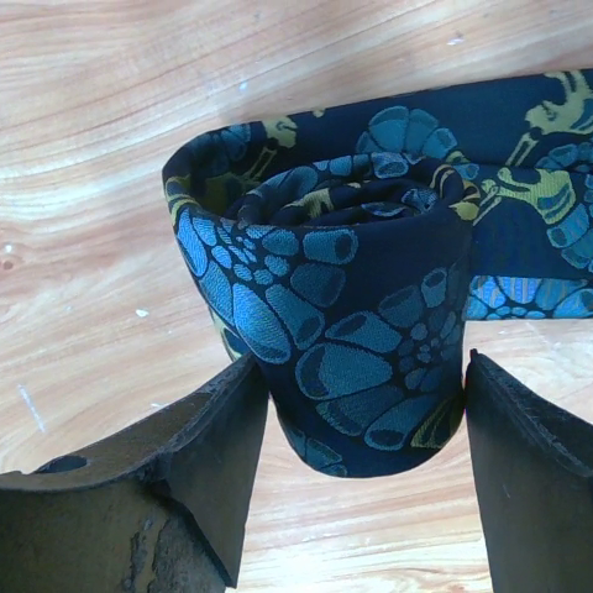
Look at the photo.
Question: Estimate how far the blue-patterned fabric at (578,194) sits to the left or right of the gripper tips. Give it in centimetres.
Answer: right 6.0 cm

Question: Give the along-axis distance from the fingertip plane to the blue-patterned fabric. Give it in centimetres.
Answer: roughly 3.9 cm

